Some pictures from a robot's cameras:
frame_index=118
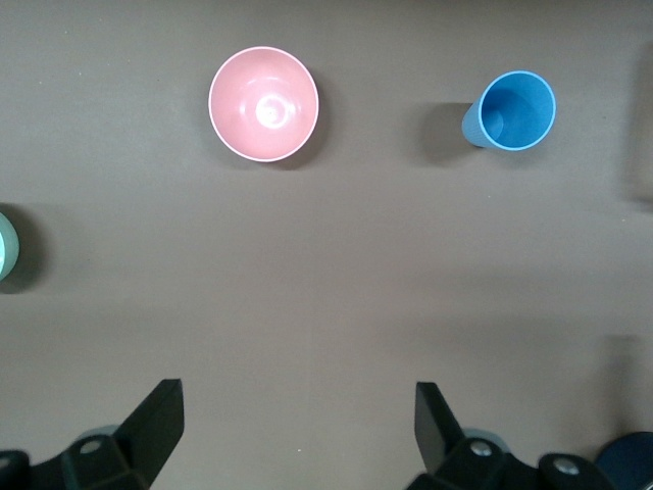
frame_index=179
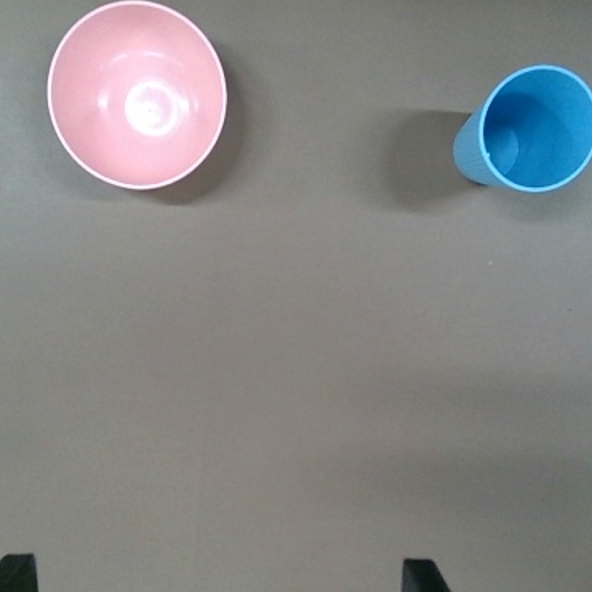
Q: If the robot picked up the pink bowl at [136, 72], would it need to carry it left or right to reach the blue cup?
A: right
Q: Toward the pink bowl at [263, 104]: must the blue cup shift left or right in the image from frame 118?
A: left
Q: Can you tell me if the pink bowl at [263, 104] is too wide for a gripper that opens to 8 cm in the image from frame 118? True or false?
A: True.
